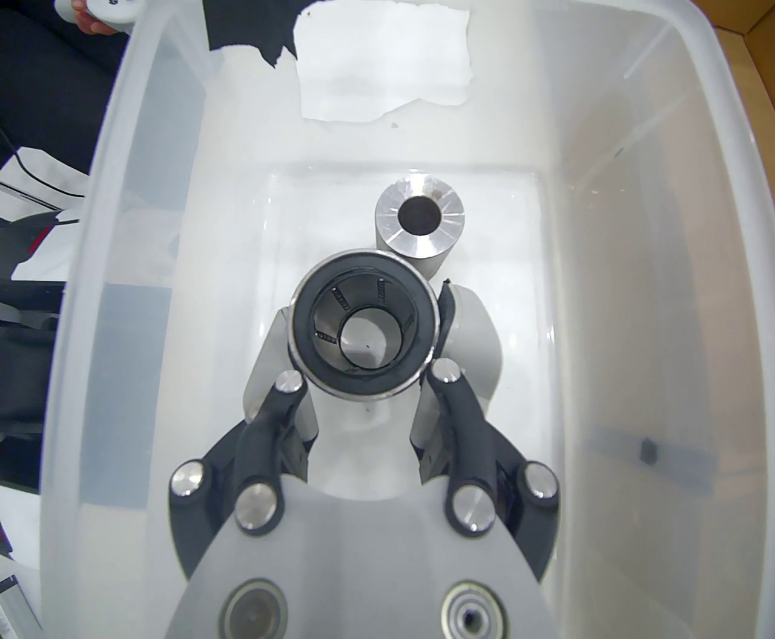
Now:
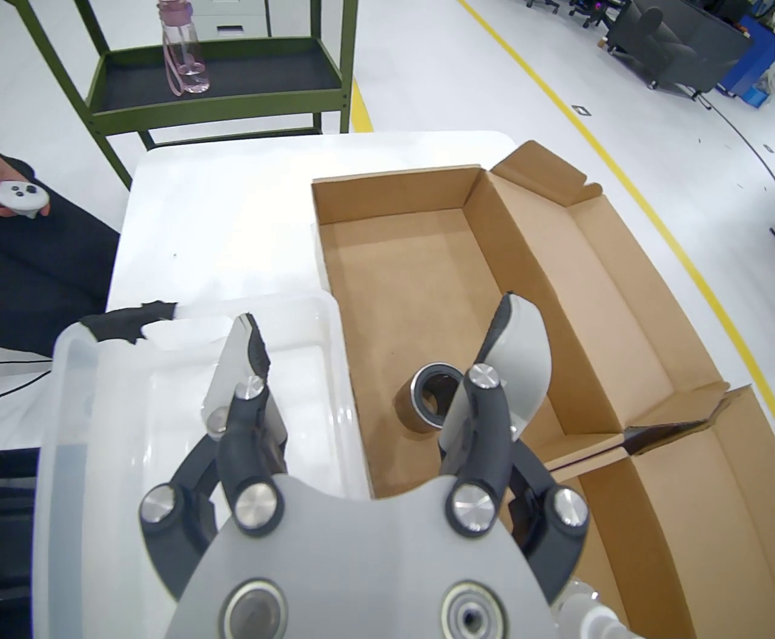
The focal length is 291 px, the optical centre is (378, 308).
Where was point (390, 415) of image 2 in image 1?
hidden
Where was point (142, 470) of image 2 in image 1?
[255, 306]
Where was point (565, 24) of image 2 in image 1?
out of view
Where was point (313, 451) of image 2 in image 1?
[512, 334]
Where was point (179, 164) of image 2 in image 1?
out of view
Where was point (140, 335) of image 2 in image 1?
[288, 43]
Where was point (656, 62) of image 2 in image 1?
out of view
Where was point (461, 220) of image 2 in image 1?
[741, 51]
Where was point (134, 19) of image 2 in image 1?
out of view
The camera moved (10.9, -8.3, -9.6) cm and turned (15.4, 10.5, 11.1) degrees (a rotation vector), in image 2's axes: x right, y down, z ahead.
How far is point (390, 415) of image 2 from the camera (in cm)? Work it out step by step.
Same point in image 1: hidden, so can't triangulate
Depth by eye ≈ 27.7 cm
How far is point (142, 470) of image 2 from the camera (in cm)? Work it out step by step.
Same point in image 1: (255, 306)
Lens distortion: too large to triangulate
Depth by eye ≈ 24.1 cm
